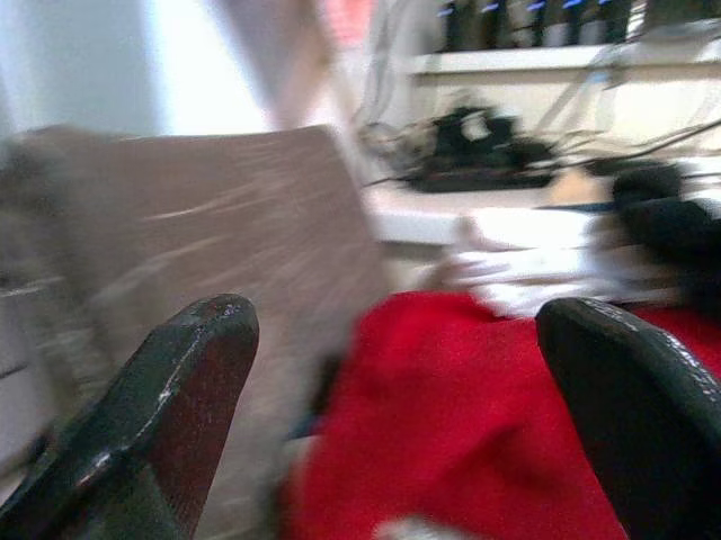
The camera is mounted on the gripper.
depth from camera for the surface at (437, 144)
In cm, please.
86
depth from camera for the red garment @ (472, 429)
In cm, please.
21
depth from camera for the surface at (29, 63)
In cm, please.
36
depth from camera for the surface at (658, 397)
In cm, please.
6
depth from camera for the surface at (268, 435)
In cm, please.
30
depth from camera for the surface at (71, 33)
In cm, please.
34
